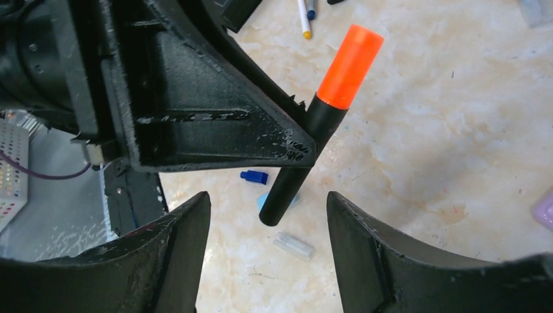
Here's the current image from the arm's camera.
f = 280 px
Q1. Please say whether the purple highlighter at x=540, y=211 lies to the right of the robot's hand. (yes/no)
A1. yes

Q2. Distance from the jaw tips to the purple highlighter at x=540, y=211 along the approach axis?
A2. approximately 0.014m

